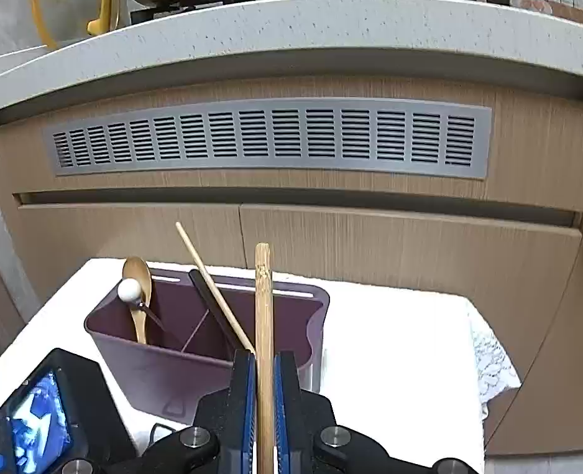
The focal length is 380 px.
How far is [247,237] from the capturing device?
49.3 centimetres

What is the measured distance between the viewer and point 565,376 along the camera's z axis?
18.91 inches

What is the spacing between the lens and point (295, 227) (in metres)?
0.47

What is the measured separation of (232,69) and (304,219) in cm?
19.6

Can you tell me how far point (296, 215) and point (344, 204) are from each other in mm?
58

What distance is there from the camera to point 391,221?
436 millimetres

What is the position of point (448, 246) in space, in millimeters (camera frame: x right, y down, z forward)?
(188, 9, 430)

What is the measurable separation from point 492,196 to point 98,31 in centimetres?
79.2

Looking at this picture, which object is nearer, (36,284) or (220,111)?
(220,111)

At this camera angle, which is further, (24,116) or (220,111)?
(24,116)

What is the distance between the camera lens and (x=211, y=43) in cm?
35.4

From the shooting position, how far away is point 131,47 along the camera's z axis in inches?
14.50

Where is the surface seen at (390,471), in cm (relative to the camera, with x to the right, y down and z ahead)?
(2.1, 4.7, 6.5)

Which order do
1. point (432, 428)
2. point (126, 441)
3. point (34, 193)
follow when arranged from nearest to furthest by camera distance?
point (126, 441) < point (432, 428) < point (34, 193)

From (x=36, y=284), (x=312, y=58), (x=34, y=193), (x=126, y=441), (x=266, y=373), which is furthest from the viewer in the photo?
(x=36, y=284)

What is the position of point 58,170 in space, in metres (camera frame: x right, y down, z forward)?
(-0.355, -0.108, 0.506)

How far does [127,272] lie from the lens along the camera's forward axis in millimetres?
317

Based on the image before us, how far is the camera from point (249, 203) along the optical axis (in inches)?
18.90

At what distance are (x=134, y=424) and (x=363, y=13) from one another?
438 mm

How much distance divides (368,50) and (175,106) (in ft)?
0.75

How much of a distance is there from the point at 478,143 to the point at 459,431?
28.5cm

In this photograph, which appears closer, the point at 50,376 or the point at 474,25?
the point at 50,376

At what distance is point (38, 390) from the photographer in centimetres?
15.6
